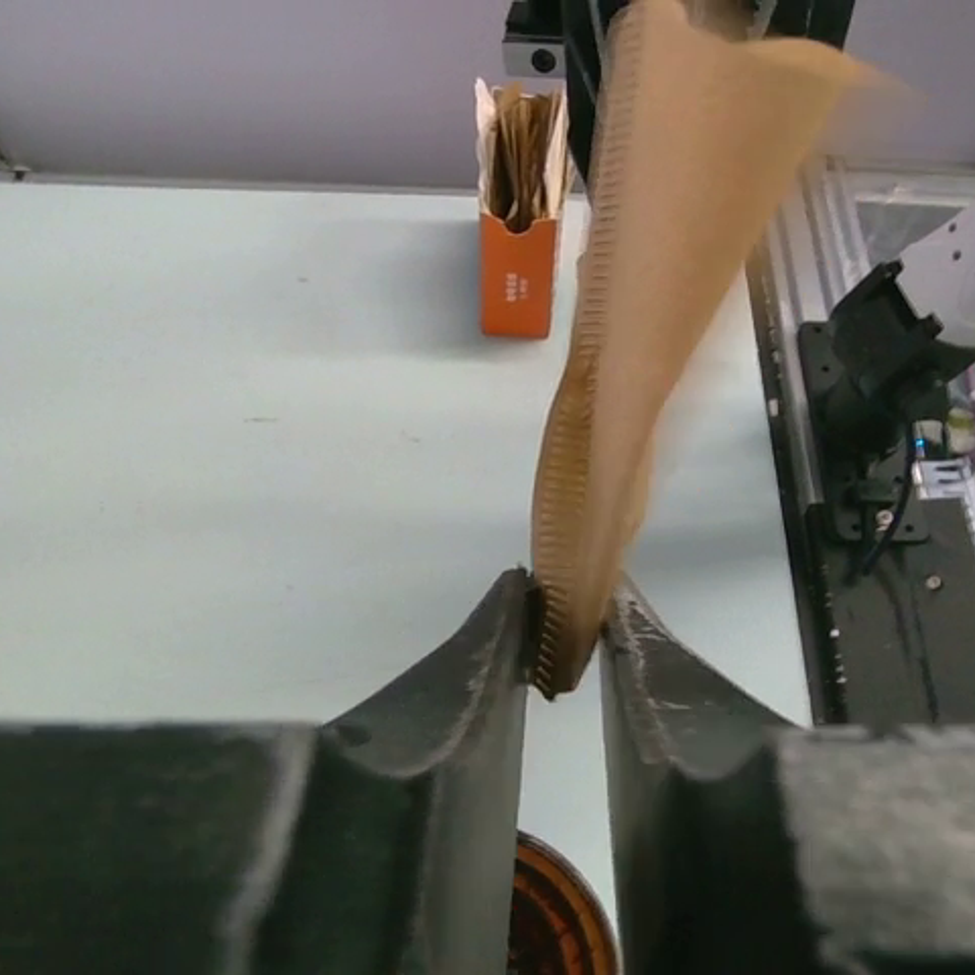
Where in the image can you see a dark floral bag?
Not in this picture

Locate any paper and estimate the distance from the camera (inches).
column 659, row 283, 5.0 inches

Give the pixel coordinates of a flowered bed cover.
Not in this picture

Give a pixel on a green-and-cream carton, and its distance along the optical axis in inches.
Not found

